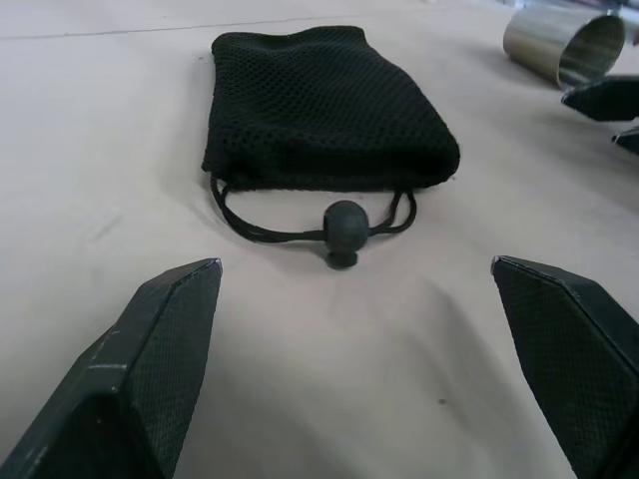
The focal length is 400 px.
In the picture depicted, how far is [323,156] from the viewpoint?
15.0 cm

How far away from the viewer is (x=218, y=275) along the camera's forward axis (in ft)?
0.32

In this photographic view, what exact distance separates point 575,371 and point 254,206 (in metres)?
0.11

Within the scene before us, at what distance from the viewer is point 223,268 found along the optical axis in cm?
12.1

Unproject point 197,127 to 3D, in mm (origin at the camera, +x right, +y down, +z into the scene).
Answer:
(-55, -52, 178)

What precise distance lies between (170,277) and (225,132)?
3.11 inches

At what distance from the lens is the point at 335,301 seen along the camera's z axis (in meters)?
0.12

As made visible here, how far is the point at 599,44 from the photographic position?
328 millimetres

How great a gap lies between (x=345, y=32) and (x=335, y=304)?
19.7 cm

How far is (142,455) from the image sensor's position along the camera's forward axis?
0.06 m

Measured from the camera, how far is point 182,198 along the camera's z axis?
140 millimetres

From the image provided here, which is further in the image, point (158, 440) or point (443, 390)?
point (443, 390)

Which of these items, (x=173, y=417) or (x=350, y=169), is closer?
(x=173, y=417)

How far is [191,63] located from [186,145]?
0.09 m

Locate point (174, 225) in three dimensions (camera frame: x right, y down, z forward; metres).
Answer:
(-0.048, -0.005, 0.131)

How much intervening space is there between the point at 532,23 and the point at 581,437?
14.23 inches

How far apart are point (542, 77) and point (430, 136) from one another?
22.7 centimetres

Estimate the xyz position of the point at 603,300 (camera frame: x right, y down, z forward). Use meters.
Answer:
(0.051, 0.011, 0.070)

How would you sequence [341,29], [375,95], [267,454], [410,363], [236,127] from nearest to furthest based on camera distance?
[267,454] → [410,363] → [236,127] → [375,95] → [341,29]

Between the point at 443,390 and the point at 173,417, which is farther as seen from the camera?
the point at 443,390

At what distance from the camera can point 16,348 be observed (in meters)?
0.09

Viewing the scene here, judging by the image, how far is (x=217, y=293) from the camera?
0.315 ft

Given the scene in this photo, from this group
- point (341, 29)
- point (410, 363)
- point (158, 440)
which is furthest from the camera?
point (341, 29)
